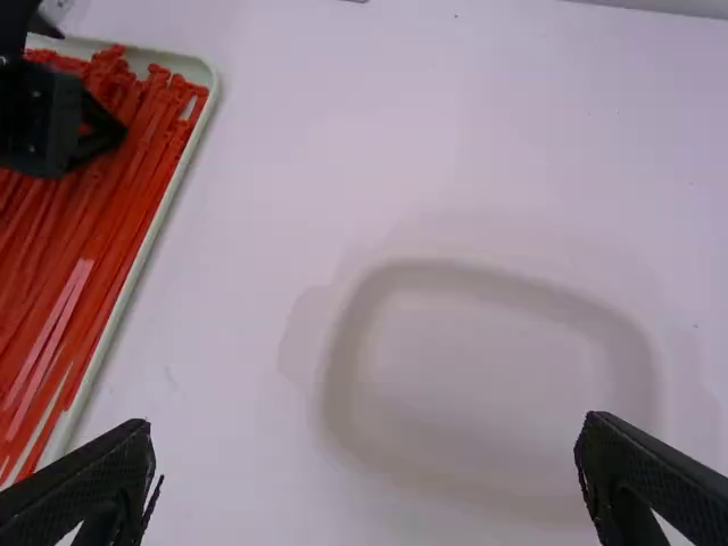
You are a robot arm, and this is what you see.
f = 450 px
Prompt: If I flick the dish at column 489, row 377 sideways toward whichever left-or-right border of the image is farthest, does it go left or right?
[1] right
[2] left
Response: 2

Prompt: If we cropped this photo down to only its right half, would the part of the tray at column 172, row 188 still be in it?
[1] yes
[2] no
Response: 2

Prompt: Sliding the camera sideways to centre the dish at column 489, row 377, which way should it move, right or left?
[1] right
[2] left
Response: 1

